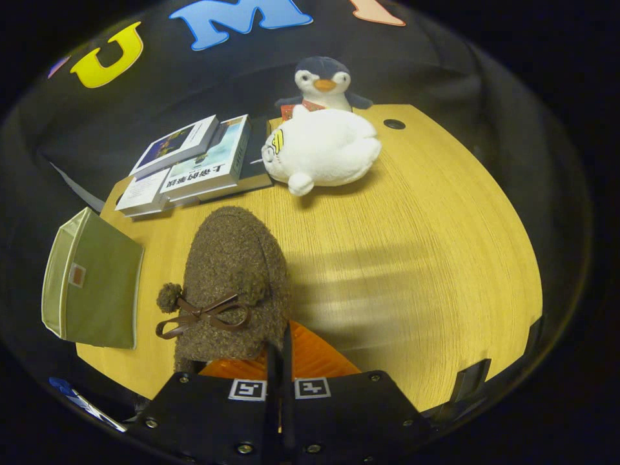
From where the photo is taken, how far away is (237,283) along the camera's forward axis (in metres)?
0.110

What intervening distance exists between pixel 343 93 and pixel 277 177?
0.216 meters

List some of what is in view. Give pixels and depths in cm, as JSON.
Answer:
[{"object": "brown fuzzy shoe", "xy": [232, 284], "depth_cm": 11.0}, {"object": "desk", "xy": [410, 258], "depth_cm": 26.0}]

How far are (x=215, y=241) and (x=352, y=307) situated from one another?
0.190 m

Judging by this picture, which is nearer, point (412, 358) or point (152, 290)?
point (412, 358)

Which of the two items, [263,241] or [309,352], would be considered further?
[263,241]

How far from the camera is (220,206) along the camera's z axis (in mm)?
380

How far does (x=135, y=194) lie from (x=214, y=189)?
0.747 ft

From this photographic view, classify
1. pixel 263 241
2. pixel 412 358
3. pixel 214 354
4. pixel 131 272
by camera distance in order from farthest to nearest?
pixel 131 272 → pixel 412 358 → pixel 263 241 → pixel 214 354

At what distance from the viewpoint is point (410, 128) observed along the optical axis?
0.399 metres

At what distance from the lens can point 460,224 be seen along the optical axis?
0.871ft

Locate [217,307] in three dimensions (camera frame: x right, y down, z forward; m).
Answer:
(-0.049, 0.047, 0.101)

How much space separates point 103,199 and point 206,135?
0.876 m

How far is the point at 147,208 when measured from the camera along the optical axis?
346 millimetres

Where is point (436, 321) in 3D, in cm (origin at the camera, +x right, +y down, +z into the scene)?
(16.3, 12.2, 20.9)

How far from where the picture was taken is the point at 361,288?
0.253 m

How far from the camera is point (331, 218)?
0.314m

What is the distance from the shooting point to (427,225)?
27.8 cm
